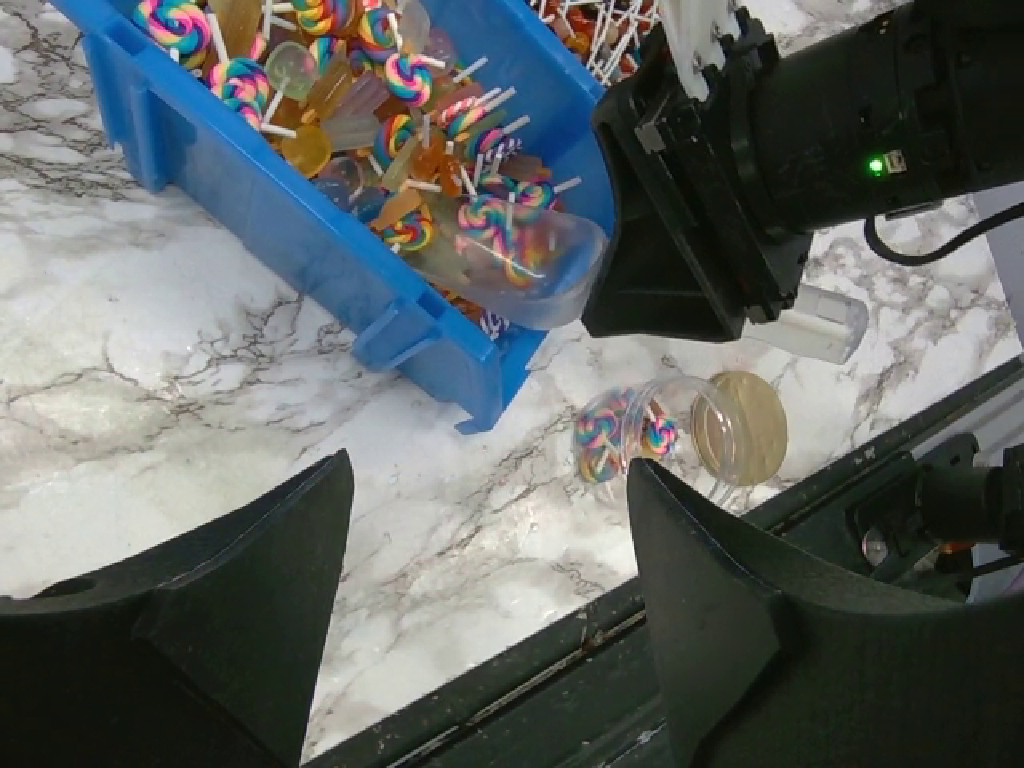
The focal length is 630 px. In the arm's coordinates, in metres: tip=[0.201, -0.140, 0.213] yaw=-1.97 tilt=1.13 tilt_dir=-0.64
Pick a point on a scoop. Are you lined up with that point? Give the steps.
Scoop: pixel (536, 264)
Spot straight below the gripper: (331, 496)
Error right in the picture ≈ 0.073 m
Error up in the picture ≈ 0.107 m
Picture right, in the arm's axes = (cos(yaw), sin(yaw)) = (cos(-1.97), sin(-1.97)) = (-0.389, -0.921)
Picture up, in the arm's axes = (-sin(yaw), cos(yaw)) = (0.921, -0.389)
Move = error right · picture right + error up · picture up = 0.073 · (-0.389, -0.921) + 0.107 · (0.921, -0.389) = (0.070, -0.109) m
Goal = tip + move = (0.201, -0.140) + (0.070, -0.109) = (0.271, -0.249) m
Length of the move = √(0.070² + (-0.109)²) = 0.130 m
Lined up (within 0.02 m)? 0.130 ≥ 0.02, so no
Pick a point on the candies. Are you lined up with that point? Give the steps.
Candies: pixel (384, 128)
Spot straight below the gripper: (331, 496)
Error right in the picture ≈ 0.002 m
Error up in the picture ≈ 0.168 m
Picture right, in the arm's axes = (cos(yaw), sin(yaw)) = (cos(-1.97), sin(-1.97)) = (-0.389, -0.921)
Picture up, in the arm's axes = (-sin(yaw), cos(yaw)) = (0.921, -0.389)
Move = error right · picture right + error up · picture up = 0.002 · (-0.389, -0.921) + 0.168 · (0.921, -0.389) = (0.154, -0.067) m
Goal = tip + move = (0.201, -0.140) + (0.154, -0.067) = (0.355, -0.207) m
Length of the move = √(0.154² + (-0.067)²) = 0.168 m
Lined up (within 0.02 m)? 0.168 ≥ 0.02, so no
